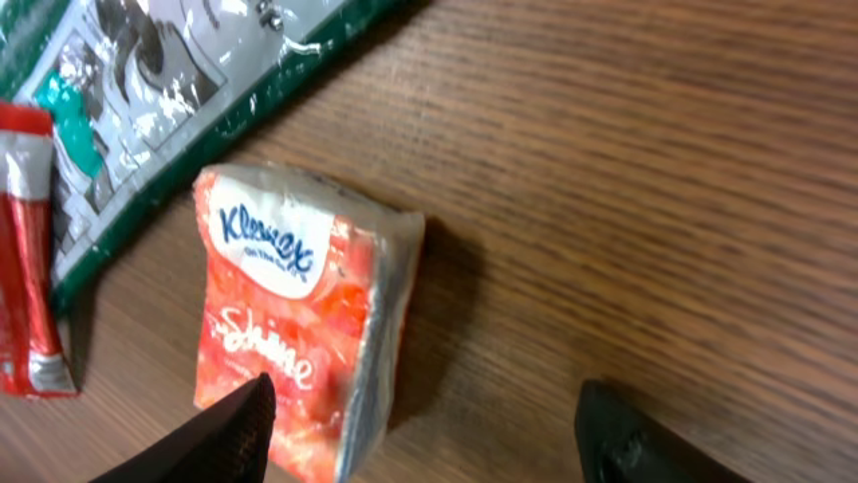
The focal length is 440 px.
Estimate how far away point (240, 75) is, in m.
0.112
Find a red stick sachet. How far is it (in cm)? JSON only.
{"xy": [24, 255], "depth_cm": 17.2}
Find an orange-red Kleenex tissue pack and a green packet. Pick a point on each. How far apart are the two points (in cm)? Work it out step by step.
Orange-red Kleenex tissue pack: pixel (296, 322), depth ≈ 10.2 cm
Green packet: pixel (162, 81), depth ≈ 12.4 cm
Offset across the image ≈ 7.9 cm
Depth offset = 12.4 - 10.2 = 2.2 cm
Straight-line distance = √(offset across the image² + depth offset²) = √(7.9² + 2.2²) = 8.2 cm
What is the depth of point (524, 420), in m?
0.108
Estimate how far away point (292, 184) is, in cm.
10.3
